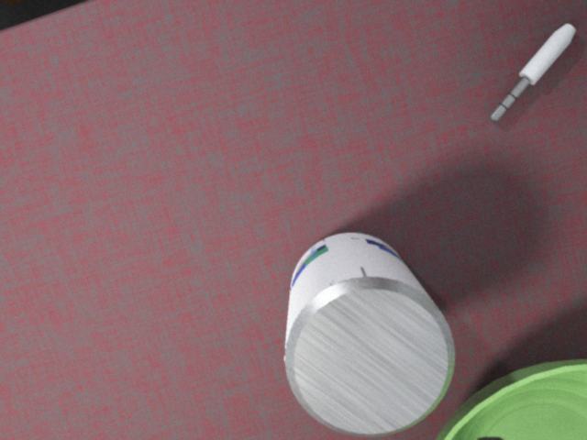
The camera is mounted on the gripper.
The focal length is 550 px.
<question>How far from the camera would you say the plug near (536, 68) is?
(A) 31 cm
(B) 50 cm</question>
<answer>(A)</answer>
<question>How long would a straight line from the can near (364, 339) to the surface at (508, 236) be?
(A) 24 cm
(B) 15 cm</question>
<answer>(B)</answer>
<question>Check whether the surface at (508, 236) lies at a greater depth than the can near (364, 339).
(A) No
(B) Yes</question>
<answer>(B)</answer>
<question>Determine the distance from the surface at (326, 430) to the surface at (408, 37).
(A) 46 cm
(B) 14 cm
(C) 25 cm
(D) 85 cm</question>
<answer>(C)</answer>
<question>In the actual world, the surface at (22, 38) is how far from the plug near (536, 68)?
(A) 14 cm
(B) 30 cm</question>
<answer>(B)</answer>
<question>How far from the camera would you say the surface at (408, 37) is?
(A) 14 cm
(B) 21 cm
(C) 32 cm</question>
<answer>(C)</answer>
<question>Less than 10 cm between the lens and the surface at (354, 422)?
(A) No
(B) Yes</question>
<answer>(A)</answer>
